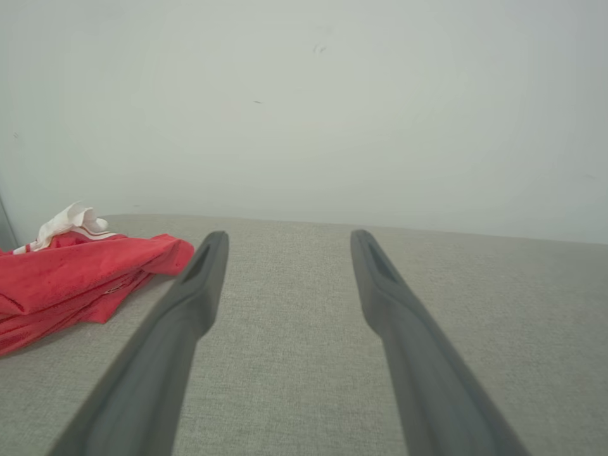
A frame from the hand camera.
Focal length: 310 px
estimated depth of the spot at 20,193 (metres): 0.676
more distant: the spot at 311,418 or the spot at 517,211: spot at 517,211
distance camera to the spot at 362,66 (metres): 0.527
